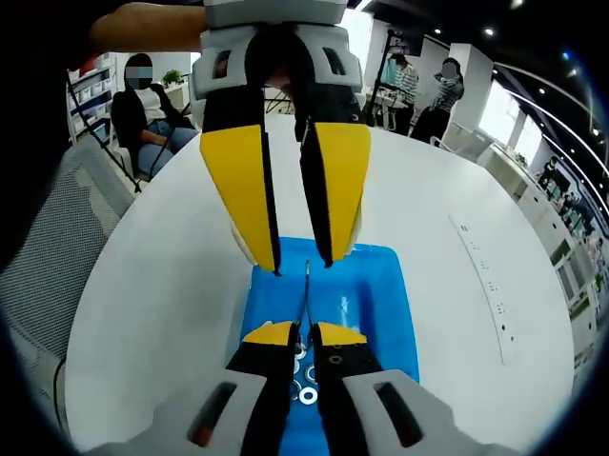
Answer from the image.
does the blue plastic container at pixel x=381, y=287 sit further than 370 mm away from the lens
no
Tell me how far into the scene the spot at pixel x=398, y=297 sits, measured from the camera. Roughly is fine. Reply in plain English.
I'd estimate 146 mm.
Along the viewing direction, how far away is the spot at pixel x=304, y=295? Roughly is fine. Reply in plain English.
Looks like 187 mm.
Estimate, in the real 3D scene, the distance from the spot at pixel x=370, y=362 to the blue plastic container at pixel x=381, y=287. Roughly is fine. Reply in plain English.
Approximately 121 mm.
What is the Euclidean distance between the spot at pixel x=436, y=187 and the spot at pixel x=406, y=108? Roughly is fine. Reply in plain English.
approx 2020 mm
For this image, determine the depth of the spot at pixel x=370, y=362. Roughly is fine. Reply in plain English.
It's roughly 64 mm from the lens.
how far away is the spot at pixel x=436, y=187 from the camera in this shot
Roughly is fine. Reply in plain English.
389 mm.
